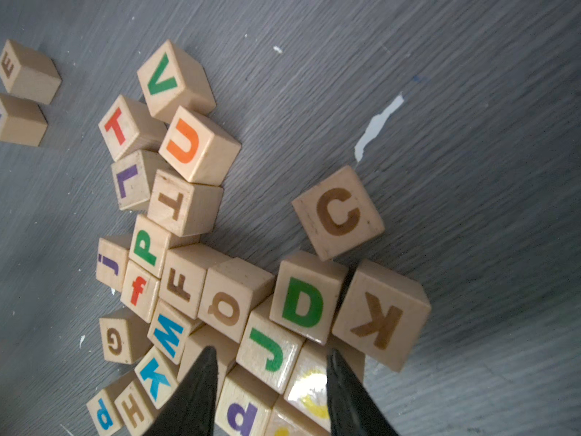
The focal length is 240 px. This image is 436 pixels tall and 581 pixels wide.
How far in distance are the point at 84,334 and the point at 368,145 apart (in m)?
0.301

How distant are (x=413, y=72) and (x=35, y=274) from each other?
15.22 inches

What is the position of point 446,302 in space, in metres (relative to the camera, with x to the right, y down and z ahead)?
(0.073, 0.037, 0.117)

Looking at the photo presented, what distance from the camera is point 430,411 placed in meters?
0.123

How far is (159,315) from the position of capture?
148 mm

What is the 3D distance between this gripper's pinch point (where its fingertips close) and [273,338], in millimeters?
24

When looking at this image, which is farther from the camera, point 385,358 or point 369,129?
point 369,129

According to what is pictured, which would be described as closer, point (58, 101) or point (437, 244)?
point (437, 244)

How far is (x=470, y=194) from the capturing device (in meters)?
0.111

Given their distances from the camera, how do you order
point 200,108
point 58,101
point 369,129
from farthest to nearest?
point 58,101
point 200,108
point 369,129

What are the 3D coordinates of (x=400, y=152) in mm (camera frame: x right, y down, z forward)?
(53, -29, 119)

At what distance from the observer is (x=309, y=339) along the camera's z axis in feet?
0.385

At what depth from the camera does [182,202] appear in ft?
0.439

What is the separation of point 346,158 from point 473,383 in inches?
4.55

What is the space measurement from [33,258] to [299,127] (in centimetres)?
32.6

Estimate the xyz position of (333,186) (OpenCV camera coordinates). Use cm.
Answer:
(1.8, -1.2, 10.4)

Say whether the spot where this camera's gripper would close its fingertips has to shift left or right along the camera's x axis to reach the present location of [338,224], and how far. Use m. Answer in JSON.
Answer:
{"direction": "right", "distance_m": 0.022}

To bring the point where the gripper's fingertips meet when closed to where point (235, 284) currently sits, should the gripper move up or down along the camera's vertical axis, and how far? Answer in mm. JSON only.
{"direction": "up", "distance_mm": 19}

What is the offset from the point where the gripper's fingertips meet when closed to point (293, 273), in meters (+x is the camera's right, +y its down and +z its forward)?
(0.003, -0.027, 0.017)

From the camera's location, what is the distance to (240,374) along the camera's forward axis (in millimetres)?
134

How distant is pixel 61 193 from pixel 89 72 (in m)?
0.110

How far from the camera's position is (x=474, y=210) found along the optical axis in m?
0.111

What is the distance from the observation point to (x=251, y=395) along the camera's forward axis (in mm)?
125

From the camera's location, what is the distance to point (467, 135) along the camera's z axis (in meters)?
0.109

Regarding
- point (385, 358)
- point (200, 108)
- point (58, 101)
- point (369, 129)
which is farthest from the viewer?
point (58, 101)

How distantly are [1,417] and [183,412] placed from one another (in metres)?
0.507
